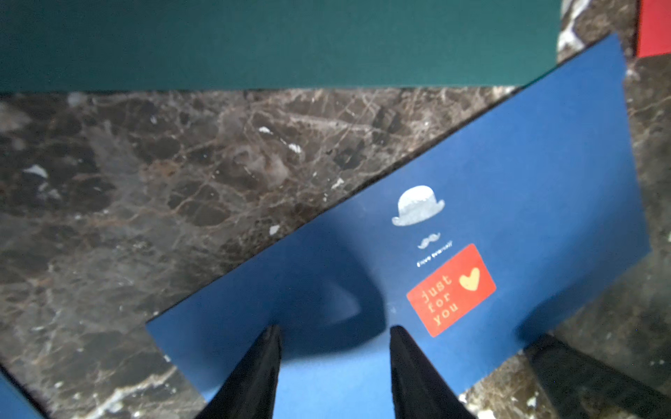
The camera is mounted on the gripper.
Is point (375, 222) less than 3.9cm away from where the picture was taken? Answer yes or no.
No
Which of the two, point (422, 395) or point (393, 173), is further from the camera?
Point (393, 173)
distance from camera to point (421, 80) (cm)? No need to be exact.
9cm
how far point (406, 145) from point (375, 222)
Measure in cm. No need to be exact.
3cm
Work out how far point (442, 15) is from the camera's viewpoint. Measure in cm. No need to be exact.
9cm
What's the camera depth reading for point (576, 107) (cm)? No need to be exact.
10cm
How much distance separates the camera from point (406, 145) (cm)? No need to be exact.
9cm
